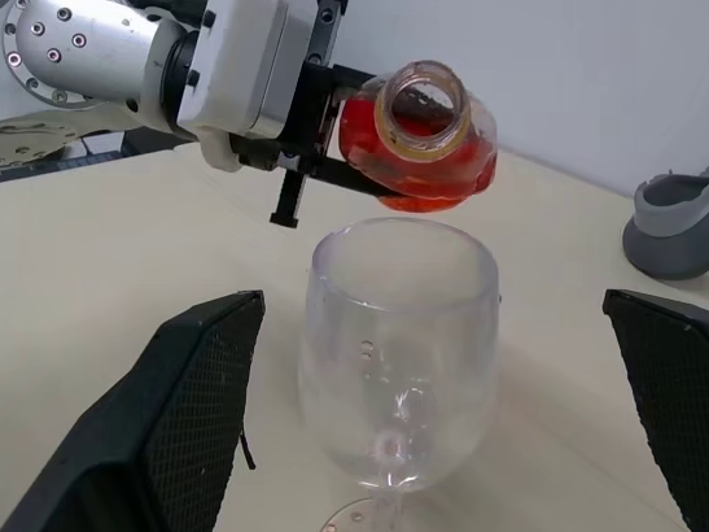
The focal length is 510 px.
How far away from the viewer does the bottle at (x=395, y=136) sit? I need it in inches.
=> 6.9 in
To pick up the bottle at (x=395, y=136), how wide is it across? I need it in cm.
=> 4.7 cm
